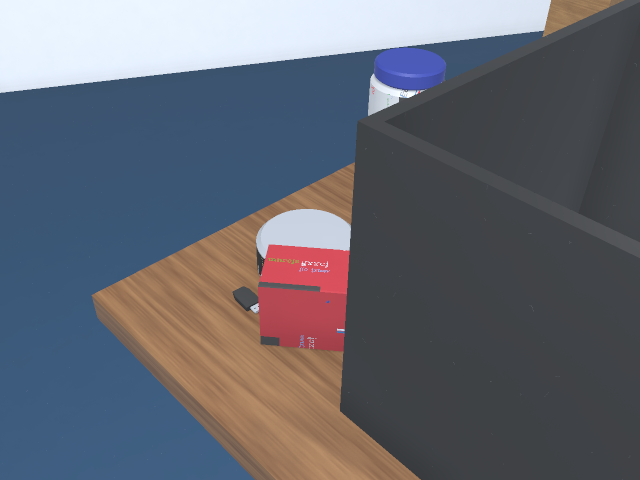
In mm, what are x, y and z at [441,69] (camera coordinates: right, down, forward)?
(106, -148, 571)

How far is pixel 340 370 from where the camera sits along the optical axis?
47.7cm

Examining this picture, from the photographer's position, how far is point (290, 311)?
0.470 m

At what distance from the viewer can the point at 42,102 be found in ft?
8.777

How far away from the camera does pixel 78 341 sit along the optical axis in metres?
1.643

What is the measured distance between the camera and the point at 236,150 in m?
2.402

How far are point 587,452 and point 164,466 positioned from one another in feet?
4.016

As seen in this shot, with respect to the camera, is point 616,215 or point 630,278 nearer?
point 630,278

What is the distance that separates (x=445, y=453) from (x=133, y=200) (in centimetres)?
190.2

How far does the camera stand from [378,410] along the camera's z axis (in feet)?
1.347

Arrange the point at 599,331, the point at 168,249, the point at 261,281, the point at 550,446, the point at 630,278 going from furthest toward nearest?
the point at 168,249 → the point at 261,281 → the point at 550,446 → the point at 599,331 → the point at 630,278

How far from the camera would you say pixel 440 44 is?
3.261m

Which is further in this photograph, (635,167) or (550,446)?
(635,167)

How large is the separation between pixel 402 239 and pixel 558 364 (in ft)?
0.303

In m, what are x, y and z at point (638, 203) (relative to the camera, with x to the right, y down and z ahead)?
(0.262, -0.030, 0.540)

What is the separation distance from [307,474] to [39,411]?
125.5cm

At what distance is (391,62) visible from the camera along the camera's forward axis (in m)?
0.579

